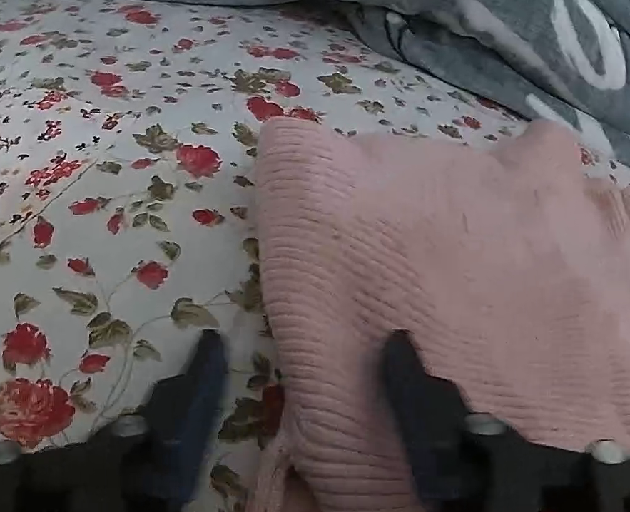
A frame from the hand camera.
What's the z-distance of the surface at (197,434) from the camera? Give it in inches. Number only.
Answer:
3.2
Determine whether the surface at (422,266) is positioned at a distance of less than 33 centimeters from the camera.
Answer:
Yes.
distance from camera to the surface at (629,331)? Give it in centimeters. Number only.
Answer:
16.2
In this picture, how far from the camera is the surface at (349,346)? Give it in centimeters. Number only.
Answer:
11.3
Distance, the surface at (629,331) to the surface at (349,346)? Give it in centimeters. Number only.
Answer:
14.4
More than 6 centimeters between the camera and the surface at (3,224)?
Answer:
Yes.
